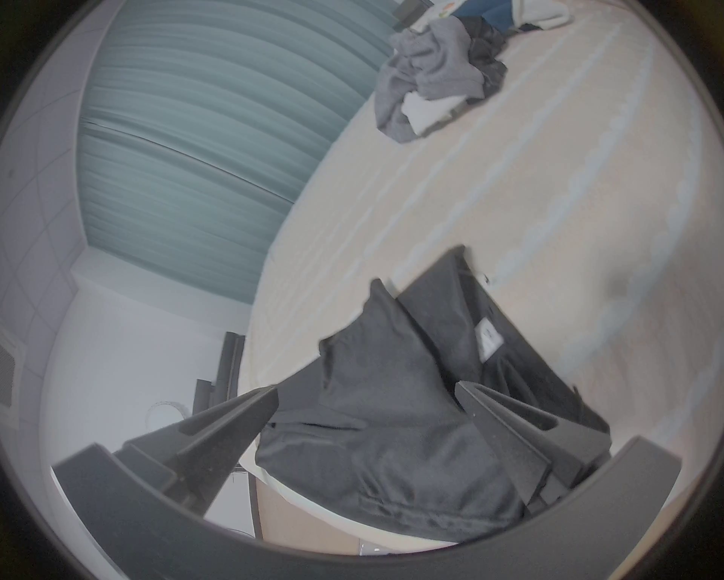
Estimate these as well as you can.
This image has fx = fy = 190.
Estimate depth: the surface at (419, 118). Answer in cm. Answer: 23.2
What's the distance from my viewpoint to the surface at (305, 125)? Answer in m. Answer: 1.077
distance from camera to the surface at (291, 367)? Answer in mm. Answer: 375
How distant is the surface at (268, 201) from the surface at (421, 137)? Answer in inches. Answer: 62.5
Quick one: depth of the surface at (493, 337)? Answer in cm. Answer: 11.7
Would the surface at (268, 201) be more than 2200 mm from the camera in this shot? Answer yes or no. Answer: no
